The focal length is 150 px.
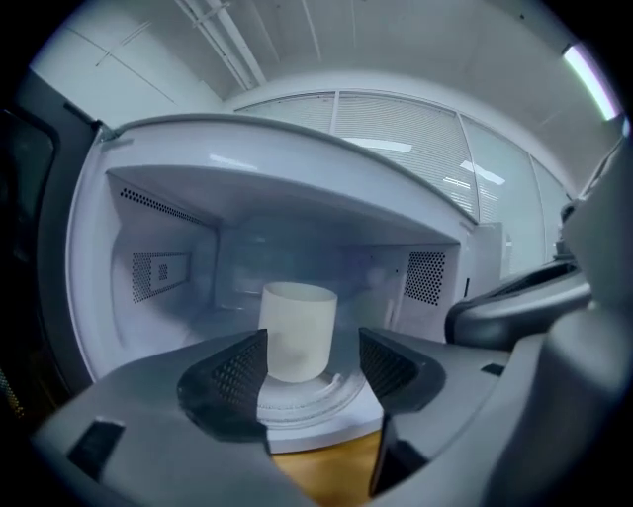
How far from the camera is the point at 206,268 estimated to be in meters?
0.26

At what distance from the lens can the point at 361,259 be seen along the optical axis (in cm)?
27.3

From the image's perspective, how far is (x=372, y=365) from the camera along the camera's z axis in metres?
0.07

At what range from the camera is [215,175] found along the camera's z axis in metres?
0.07

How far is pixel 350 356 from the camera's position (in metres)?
0.19

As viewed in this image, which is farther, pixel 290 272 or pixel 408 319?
pixel 290 272

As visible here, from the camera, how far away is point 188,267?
0.22 meters

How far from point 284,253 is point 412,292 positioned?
25.7 cm

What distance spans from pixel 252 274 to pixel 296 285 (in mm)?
173

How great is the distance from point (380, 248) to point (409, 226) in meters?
0.13

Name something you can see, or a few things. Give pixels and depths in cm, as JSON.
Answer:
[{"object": "white cup", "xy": [296, 333], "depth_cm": 12.6}]

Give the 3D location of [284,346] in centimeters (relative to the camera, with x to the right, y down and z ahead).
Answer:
(-3.0, 8.6, 12.5)

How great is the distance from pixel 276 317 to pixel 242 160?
0.12m

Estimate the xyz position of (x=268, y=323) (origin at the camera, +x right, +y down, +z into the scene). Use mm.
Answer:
(-45, 66, 131)

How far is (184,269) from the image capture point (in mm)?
207

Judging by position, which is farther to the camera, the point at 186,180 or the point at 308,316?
the point at 308,316

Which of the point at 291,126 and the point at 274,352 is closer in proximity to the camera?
the point at 291,126

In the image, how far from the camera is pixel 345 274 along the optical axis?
0.32 m
